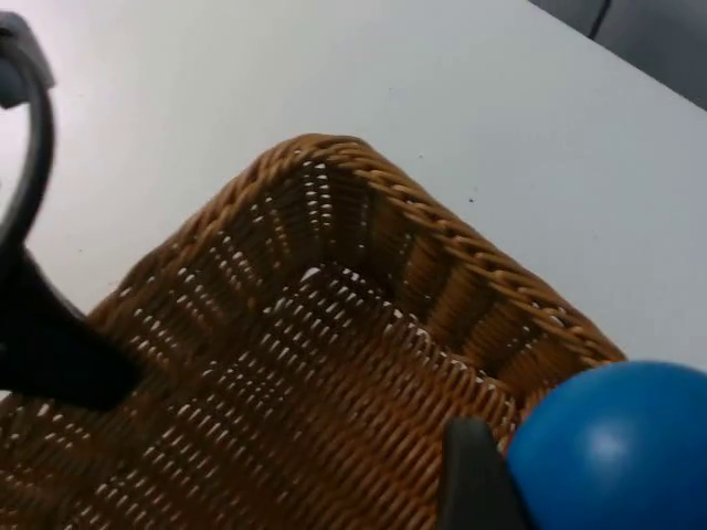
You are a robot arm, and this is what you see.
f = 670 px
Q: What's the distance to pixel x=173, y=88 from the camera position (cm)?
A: around 48.7 cm
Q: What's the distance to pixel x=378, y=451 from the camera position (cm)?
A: around 36.2 cm
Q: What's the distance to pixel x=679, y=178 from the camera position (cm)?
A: around 46.8 cm
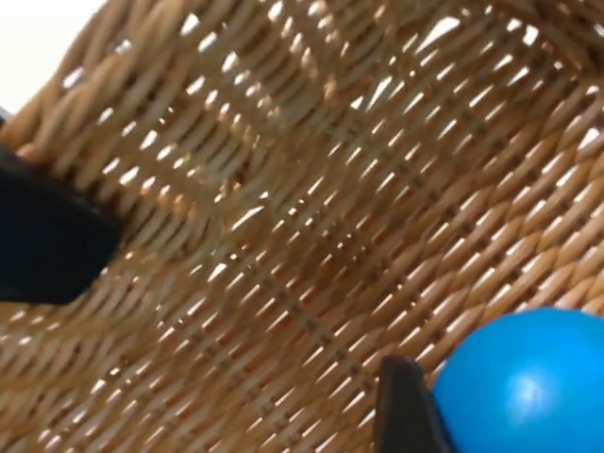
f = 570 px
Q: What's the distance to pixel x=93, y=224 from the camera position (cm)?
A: around 12.4 cm
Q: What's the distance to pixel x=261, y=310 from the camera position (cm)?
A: around 18.6 cm
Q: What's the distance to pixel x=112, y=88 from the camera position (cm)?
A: around 11.9 cm
